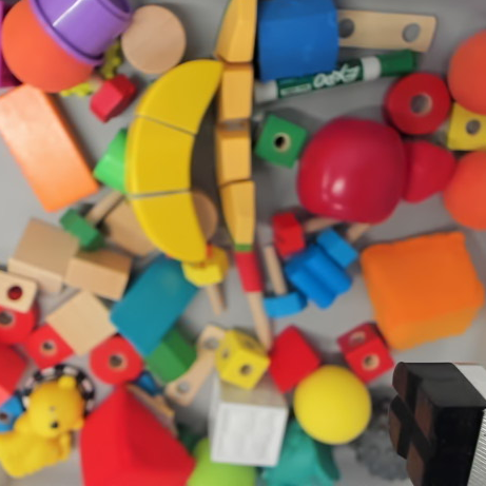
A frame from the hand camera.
> For my lab report, what is the width of the orange cube at pixel (421, 288)?
(A) 79 millimetres
(B) 156 millimetres
A
> For my lab report, what is the width of the yellow ball?
(A) 34 millimetres
(B) 20 millimetres
(C) 59 millimetres
(D) 100 millimetres
C
> I want to know how far the orange cube at pixel (421, 288) is from the teal block at pixel (151, 304).
(A) 203 millimetres
(B) 409 millimetres
A
> Would you say the yellow wooden banana or the white cube at pixel (248, 429) is farther from the camera?
(A) the white cube
(B) the yellow wooden banana
A
